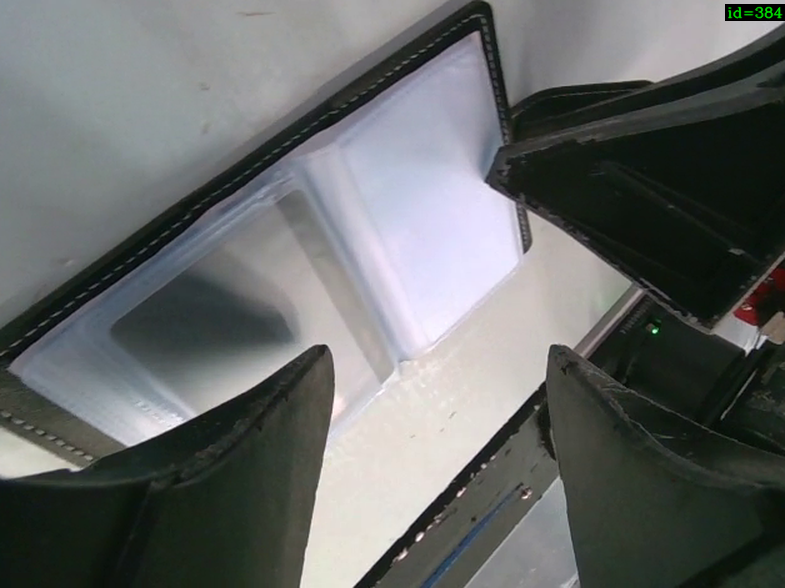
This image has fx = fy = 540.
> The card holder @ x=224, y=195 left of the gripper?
Yes.
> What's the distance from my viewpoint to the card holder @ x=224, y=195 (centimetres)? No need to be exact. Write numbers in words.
Thirteen centimetres.
